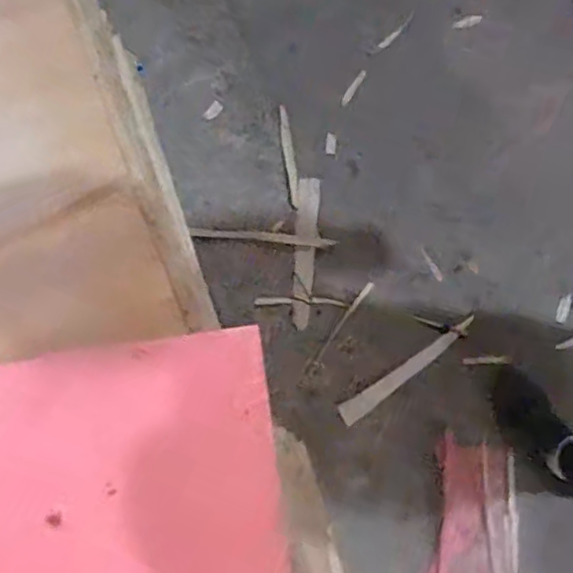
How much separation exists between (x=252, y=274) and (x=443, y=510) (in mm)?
630

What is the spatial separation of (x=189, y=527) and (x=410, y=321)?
766 millimetres

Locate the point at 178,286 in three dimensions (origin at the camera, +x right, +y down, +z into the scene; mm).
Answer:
(-136, -1, 790)

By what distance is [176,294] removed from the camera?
774 mm

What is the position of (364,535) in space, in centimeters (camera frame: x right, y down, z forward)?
(15.8, 50.0, 125.4)

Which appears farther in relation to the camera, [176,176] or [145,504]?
[176,176]

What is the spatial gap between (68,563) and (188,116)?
1008 millimetres

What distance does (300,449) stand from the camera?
3.507 ft

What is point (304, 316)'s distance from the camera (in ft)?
4.41

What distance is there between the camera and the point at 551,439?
4.079 feet

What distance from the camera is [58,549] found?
70.1 centimetres

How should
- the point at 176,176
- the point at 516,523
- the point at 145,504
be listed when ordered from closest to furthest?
the point at 145,504 → the point at 516,523 → the point at 176,176

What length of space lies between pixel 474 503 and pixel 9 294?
3.188 feet

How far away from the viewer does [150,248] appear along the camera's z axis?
2.541 ft

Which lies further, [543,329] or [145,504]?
[543,329]

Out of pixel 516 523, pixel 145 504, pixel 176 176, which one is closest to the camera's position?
pixel 145 504

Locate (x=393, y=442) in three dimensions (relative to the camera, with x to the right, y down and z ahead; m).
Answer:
(0.225, 0.323, 1.288)

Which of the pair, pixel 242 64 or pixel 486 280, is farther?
pixel 242 64

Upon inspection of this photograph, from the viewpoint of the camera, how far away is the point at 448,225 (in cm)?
134.6

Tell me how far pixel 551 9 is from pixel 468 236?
0.67 metres

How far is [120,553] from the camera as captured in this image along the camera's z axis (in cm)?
69.2

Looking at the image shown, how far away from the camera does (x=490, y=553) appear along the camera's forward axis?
1246mm

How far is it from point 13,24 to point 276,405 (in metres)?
0.83
